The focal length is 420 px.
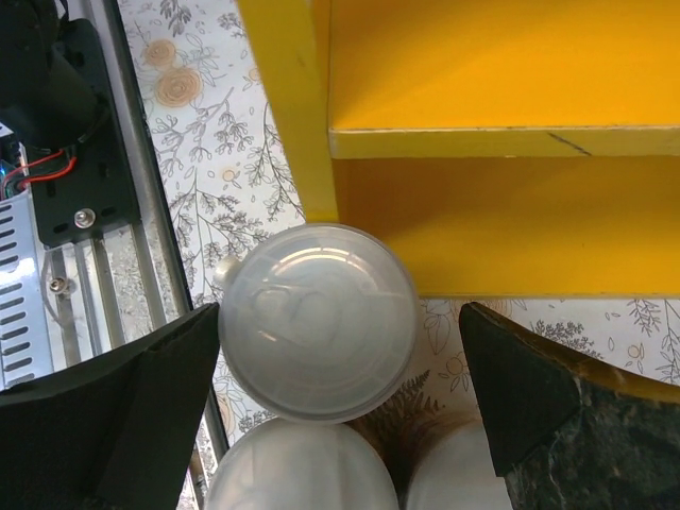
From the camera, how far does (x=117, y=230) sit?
30.3 cm

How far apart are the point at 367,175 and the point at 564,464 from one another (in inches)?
9.68

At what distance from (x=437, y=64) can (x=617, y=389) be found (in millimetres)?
84

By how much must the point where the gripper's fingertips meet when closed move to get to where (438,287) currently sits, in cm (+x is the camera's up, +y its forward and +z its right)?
(0.0, 12.5, 6.3)

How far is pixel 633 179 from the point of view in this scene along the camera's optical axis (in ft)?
0.953

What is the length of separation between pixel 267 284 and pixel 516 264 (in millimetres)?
198

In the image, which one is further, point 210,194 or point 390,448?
point 210,194

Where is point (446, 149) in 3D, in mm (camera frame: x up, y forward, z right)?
(28, 106, 26)

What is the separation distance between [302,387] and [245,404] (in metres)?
0.153

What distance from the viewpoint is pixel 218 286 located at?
28.7 centimetres

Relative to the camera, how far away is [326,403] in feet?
0.419

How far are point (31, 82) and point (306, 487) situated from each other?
283mm

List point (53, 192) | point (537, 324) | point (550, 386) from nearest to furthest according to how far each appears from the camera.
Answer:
1. point (550, 386)
2. point (537, 324)
3. point (53, 192)

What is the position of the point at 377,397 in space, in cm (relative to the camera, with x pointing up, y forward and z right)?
(-4.3, 12.8, 1.0)

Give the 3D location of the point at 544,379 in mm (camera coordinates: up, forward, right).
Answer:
(-26, 88, 43)

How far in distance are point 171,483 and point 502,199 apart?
0.261 meters

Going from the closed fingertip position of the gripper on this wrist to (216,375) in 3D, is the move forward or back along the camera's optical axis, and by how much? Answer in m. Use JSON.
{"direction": "forward", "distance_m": 0.120}

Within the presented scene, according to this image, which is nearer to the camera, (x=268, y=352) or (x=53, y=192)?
(x=268, y=352)

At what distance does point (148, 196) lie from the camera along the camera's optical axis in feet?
1.018

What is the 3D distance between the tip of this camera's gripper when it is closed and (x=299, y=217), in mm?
162

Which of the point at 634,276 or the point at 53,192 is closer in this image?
the point at 634,276

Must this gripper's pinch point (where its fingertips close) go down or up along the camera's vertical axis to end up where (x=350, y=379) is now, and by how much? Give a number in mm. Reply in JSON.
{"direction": "down", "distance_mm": 18}

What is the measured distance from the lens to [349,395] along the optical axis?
0.419 feet

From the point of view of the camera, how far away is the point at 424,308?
277 millimetres

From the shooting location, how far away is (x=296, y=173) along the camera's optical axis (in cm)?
11.8

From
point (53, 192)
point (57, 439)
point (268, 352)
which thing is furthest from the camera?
point (53, 192)

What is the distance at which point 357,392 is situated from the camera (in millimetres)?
128
